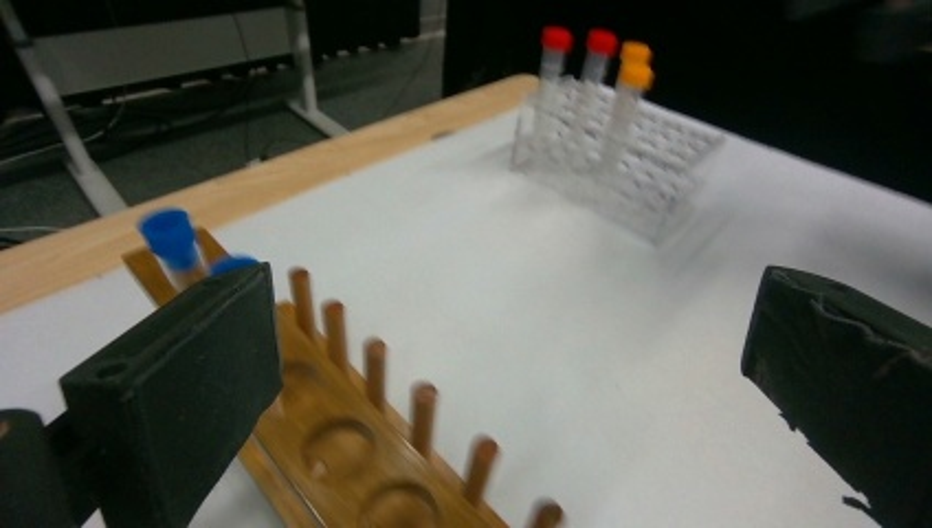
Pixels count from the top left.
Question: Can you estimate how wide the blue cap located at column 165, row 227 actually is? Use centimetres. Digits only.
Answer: 1.4

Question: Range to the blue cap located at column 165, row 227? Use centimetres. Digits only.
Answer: 16.7

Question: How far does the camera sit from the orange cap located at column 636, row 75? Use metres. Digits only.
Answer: 0.345

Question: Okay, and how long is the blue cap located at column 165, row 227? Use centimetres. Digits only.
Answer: 2.2

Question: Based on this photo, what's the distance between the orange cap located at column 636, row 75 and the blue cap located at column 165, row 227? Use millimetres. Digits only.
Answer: 315

